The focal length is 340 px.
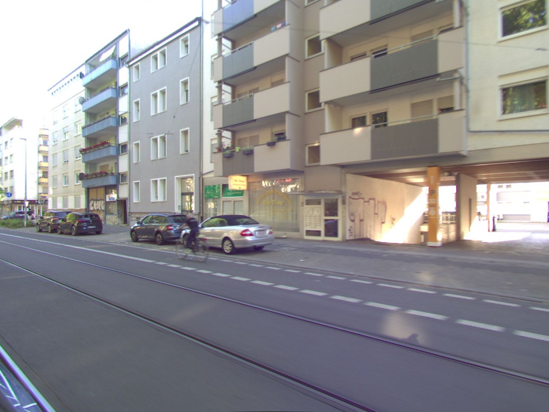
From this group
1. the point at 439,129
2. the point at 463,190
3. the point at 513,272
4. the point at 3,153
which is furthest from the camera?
the point at 3,153

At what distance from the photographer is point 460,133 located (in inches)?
463

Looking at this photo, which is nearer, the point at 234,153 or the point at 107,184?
the point at 234,153

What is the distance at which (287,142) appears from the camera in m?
16.8

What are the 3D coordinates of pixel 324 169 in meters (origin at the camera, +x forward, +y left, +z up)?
(17.17, -2.49, 1.80)

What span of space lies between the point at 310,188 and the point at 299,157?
1.64 metres

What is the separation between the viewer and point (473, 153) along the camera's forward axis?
12820mm

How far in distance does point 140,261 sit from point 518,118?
1341 cm

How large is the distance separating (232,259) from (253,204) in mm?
9464

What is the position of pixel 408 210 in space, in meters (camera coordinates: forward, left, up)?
(23.13, -9.05, -0.33)

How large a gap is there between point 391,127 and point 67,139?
134ft

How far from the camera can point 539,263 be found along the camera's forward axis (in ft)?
30.2

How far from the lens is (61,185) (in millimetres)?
42668

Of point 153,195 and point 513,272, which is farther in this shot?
point 153,195

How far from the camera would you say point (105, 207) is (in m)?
34.3

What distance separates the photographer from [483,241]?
15.0m

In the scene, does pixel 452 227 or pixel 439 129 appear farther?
pixel 452 227

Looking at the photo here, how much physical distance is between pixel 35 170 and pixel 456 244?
224 feet

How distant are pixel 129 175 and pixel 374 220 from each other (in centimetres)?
2203

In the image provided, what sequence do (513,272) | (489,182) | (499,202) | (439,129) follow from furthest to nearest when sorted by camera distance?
(499,202)
(489,182)
(439,129)
(513,272)

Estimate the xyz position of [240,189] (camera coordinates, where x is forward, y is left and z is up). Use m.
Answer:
(21.32, 2.11, 1.01)

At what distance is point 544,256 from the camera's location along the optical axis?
10.5 meters

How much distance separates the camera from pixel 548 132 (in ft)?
37.1
